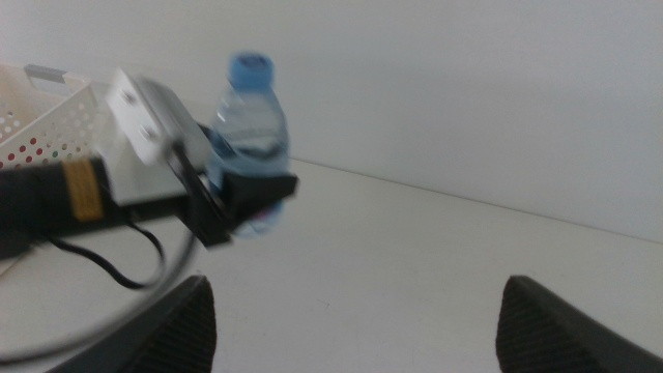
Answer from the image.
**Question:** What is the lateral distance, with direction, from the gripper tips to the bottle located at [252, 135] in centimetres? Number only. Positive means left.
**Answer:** 6.2

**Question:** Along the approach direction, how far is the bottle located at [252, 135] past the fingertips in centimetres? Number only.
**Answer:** 21.5

